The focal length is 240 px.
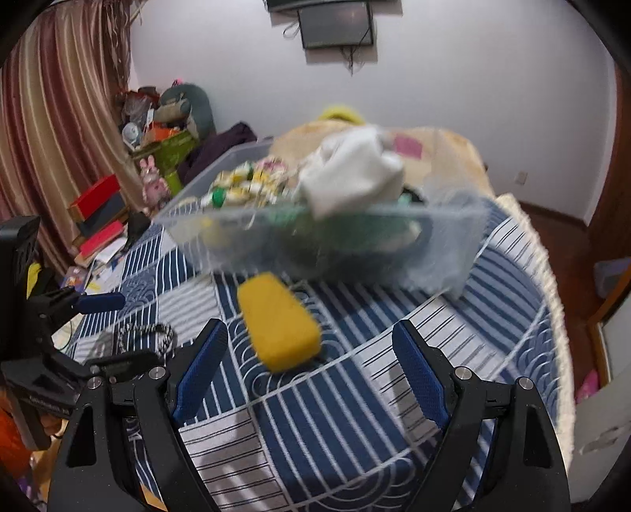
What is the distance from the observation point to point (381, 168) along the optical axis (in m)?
0.117

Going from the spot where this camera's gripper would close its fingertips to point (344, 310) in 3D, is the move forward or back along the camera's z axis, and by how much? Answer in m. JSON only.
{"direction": "forward", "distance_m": 0.040}

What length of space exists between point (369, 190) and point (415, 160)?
6.62 inches

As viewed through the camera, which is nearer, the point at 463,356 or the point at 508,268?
the point at 463,356

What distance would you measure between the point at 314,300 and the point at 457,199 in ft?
0.429

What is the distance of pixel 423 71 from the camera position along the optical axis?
936 millimetres

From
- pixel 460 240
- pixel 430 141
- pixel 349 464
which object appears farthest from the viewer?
pixel 430 141

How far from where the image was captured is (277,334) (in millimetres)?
133

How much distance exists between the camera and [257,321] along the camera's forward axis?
0.463ft

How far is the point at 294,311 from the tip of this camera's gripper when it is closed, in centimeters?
1.6

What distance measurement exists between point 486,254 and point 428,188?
0.366 feet

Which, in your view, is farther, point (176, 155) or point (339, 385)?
point (176, 155)

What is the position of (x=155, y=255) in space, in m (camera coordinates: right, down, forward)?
(-0.211, -0.009, 0.289)

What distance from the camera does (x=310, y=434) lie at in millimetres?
113

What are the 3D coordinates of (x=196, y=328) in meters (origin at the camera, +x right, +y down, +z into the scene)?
(-0.094, 0.057, 0.186)

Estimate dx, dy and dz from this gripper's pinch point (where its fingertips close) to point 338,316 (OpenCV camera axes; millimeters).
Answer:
(20, 2, 37)

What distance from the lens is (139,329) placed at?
0.609ft

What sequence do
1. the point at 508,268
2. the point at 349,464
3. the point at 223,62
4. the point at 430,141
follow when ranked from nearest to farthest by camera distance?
the point at 349,464
the point at 508,268
the point at 430,141
the point at 223,62

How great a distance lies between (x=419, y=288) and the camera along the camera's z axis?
0.544 ft

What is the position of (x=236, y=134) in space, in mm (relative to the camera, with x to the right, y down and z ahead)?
(-242, -432, 721)

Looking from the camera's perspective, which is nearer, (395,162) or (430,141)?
(395,162)

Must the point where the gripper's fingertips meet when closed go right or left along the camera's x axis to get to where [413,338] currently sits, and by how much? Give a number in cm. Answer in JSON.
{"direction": "right", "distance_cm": 4.3}

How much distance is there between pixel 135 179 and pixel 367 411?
194.5cm

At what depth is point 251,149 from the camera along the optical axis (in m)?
0.284

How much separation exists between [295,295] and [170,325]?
0.119m

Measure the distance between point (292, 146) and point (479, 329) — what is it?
268mm

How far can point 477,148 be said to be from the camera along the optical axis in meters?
1.129
